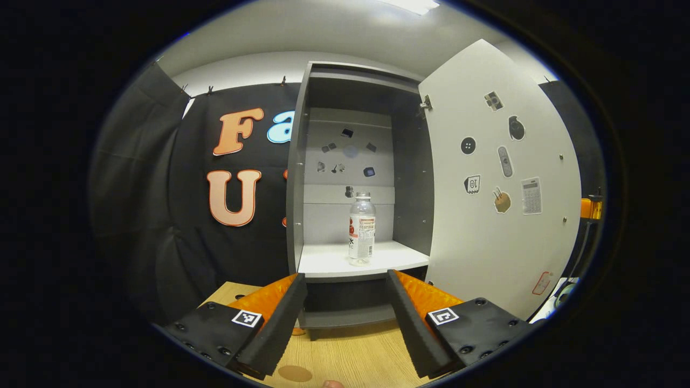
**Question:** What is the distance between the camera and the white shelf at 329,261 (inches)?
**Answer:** roughly 16.6 in

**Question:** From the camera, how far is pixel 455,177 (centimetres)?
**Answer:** roughly 33.2 cm

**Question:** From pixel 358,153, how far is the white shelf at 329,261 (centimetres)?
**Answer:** roughly 48.6 cm

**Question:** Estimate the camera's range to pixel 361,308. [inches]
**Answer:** roughly 17.1 in

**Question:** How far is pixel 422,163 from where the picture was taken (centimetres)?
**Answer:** roughly 47.5 cm

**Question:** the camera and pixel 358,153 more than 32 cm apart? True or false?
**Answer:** true

